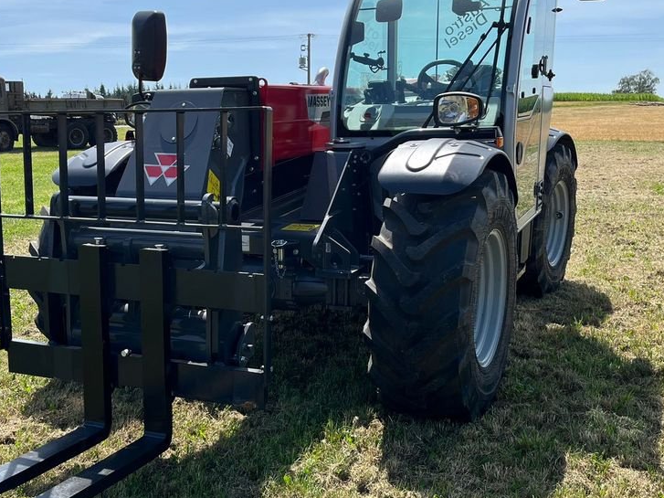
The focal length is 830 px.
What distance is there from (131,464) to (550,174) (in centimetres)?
456

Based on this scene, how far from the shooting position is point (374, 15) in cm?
543

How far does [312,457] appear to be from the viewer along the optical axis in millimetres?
3777

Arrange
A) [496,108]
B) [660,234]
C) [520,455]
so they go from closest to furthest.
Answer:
[520,455], [496,108], [660,234]

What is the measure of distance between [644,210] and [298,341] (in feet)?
26.4

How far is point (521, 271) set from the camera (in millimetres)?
5849

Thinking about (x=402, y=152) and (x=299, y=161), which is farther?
(x=299, y=161)

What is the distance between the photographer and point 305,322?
232 inches

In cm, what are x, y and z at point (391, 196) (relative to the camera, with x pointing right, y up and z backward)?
(29, 25, -418)

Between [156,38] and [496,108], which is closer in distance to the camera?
[156,38]

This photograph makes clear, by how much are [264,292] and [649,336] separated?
342 centimetres

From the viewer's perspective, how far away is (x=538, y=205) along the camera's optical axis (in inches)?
248

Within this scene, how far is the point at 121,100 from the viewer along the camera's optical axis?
93.6 feet

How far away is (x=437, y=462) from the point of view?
3.74m

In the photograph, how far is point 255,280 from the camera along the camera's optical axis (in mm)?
3363

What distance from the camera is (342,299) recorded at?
14.1 feet

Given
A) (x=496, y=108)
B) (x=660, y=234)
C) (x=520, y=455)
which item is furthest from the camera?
(x=660, y=234)

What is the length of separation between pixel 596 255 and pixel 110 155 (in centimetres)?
547

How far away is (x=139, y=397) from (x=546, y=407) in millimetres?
2180

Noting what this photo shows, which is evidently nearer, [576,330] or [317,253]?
[317,253]

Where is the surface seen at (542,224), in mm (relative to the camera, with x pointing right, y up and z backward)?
(1580, 179, -6517)

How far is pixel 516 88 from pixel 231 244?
7.22ft

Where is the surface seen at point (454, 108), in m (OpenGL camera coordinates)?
(0.69, 0.79, -4.88)
